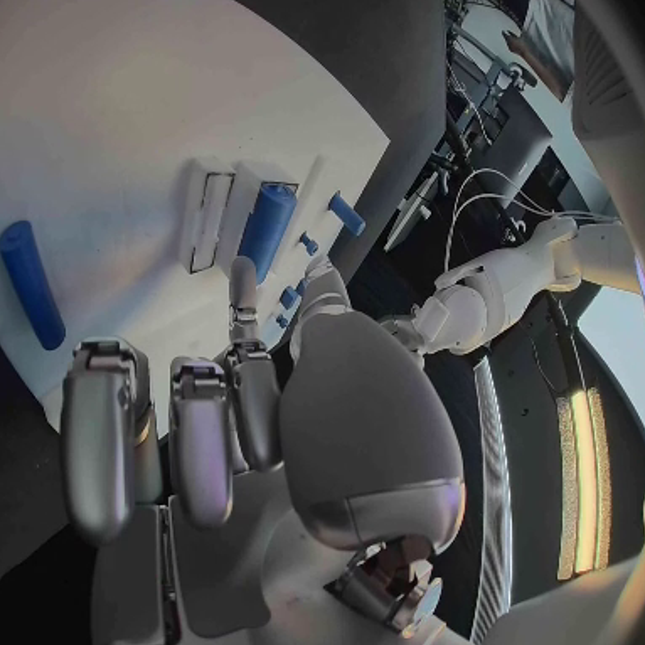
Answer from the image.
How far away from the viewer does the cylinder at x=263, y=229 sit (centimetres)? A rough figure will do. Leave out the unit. 14
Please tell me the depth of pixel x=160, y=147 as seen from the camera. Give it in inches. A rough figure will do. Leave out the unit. 3
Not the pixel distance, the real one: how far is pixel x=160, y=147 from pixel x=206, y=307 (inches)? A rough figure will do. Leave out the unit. 5
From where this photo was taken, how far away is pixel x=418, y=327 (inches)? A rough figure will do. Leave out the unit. 13
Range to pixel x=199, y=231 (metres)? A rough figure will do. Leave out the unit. 0.11
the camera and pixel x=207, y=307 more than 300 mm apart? No.
